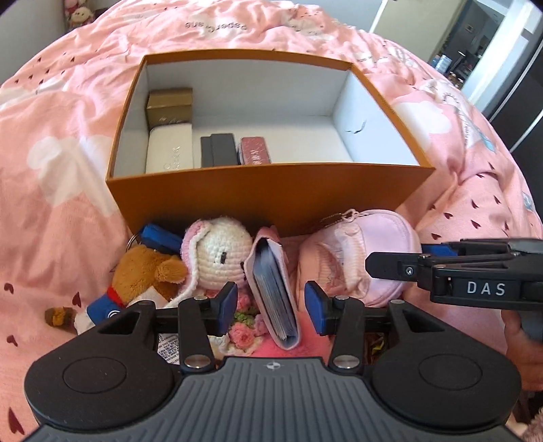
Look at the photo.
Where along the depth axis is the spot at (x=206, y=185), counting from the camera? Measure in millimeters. 171 millimeters
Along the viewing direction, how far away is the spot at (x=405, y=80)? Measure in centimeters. 60.5 centimeters
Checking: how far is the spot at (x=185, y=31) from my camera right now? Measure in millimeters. 474 millimeters
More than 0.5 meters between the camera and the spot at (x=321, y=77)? No
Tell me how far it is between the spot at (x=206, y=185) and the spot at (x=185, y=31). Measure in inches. 23.0 inches
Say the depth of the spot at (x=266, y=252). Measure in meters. 0.168 meters
